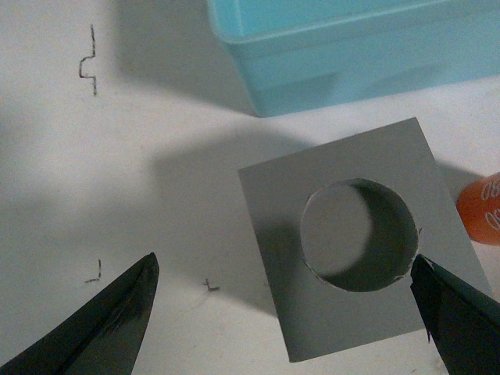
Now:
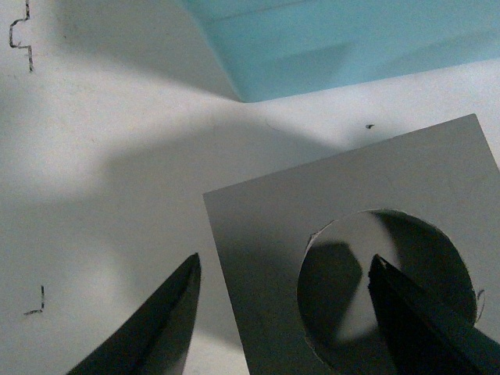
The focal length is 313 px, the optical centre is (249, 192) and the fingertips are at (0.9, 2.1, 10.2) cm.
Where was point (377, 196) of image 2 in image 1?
[351, 170]
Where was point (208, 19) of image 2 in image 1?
[242, 58]
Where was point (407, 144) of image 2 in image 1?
[370, 136]
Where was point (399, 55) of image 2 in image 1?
[378, 80]
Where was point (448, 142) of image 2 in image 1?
[397, 135]
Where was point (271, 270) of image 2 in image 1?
[283, 221]
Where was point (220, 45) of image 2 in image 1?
[248, 76]
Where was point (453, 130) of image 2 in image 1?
[400, 128]
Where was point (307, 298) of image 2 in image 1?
[308, 241]
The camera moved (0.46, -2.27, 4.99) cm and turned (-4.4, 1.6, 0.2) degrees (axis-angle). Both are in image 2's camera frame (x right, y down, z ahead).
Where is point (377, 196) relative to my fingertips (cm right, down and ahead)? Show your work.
Match in image 1: (351, 170)
Lens distortion: small
Without the rotation = (351, 170) rotated by (4.4, -1.6, -0.2) degrees = (342, 146)
Parallax in y = 146 − 196 = -50 px
Pixels from centre = 146 − 192 = -46 px
Depth = (focal length × move down − pixels from centre × move ahead) ÷ parallax = (313 × (-2.27) − (-46) × 4.99) ÷ (-50) = (-710.51 − (-229.54)) ÷ (-50) = -480.97 ÷ (-50) = 9.6 cm
Right of the camera = (x − centre x) × depth ÷ focal length = (377 − 249) × 9.6 ÷ 313 = 3.9 cm
Down from the camera = (y − centre y) × depth ÷ focal length = (196 − 192) × 9.6 ÷ 313 = 0.1 cm
From the fingertips = (right, down, depth) − fingertips = (3.9, 0.1, 9.6) − (0.9, 2.1, 10.2) = (3.0, -2.0, -0.6) cm
Between the fingers? no
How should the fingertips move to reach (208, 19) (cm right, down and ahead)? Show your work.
Match in image 1: (242, 58)
Lens distortion: small
Without the rotation = (242, 58) rotated by (4.4, -1.6, -0.2) degrees = (232, 28)
Parallax in x = 232 − 208 = 24 px
Pixels from centre = 232 − 249 = -17 px
Depth = (focal length × move right − pixels from centre × move ahead) ÷ parallax = (313 × 0.46 − (-17) × 4.99) ÷ 24 = (143.98 − (-84.83)) ÷ 24 = 228.81 ÷ 24 = 9.5 cm
Right of the camera = (x − centre x) × depth ÷ focal length = (208 − 249) × 9.5 ÷ 313 = -1.2 cm
Down from the camera = (y − centre y) × depth ÷ focal length = (19 − 192) × 9.5 ÷ 313 = -5.3 cm
From the fingertips = (right, down, depth) − fingertips = (-1.2, -5.3, 9.5) − (0.9, 2.1, 10.2) = (-2.1, -7.4, -0.7) cm
Between the fingers? no
